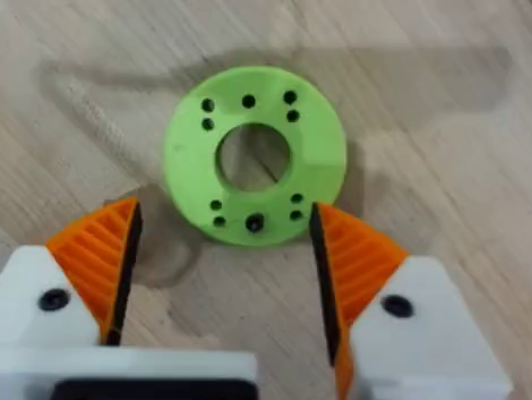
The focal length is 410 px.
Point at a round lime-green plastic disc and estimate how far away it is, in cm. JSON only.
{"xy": [222, 209], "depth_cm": 21.5}
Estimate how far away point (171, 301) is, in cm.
24.1
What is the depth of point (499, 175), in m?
0.215
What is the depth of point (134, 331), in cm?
24.7
